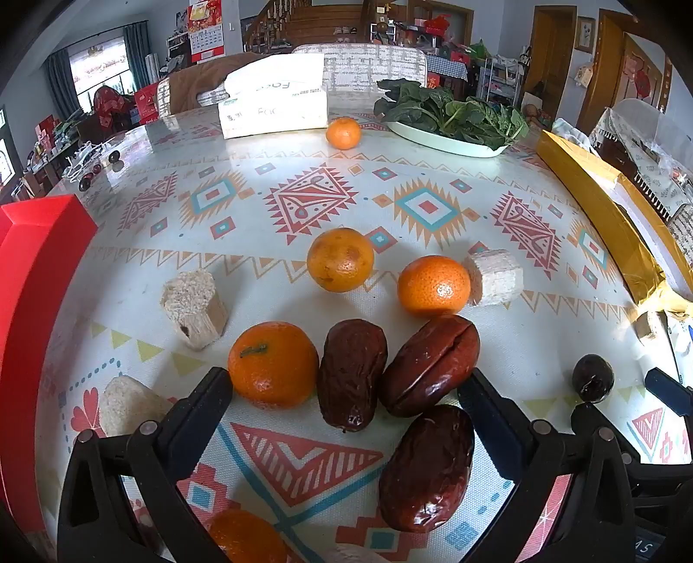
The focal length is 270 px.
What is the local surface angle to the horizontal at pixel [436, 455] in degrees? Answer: 25 degrees
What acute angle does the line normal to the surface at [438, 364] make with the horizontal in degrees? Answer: 72 degrees
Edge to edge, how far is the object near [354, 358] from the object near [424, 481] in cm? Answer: 1.4 cm
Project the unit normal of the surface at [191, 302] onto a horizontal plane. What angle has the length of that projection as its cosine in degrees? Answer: 82 degrees
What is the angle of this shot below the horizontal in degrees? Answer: 52 degrees
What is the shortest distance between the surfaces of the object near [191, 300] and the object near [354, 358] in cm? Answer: 5.6 cm
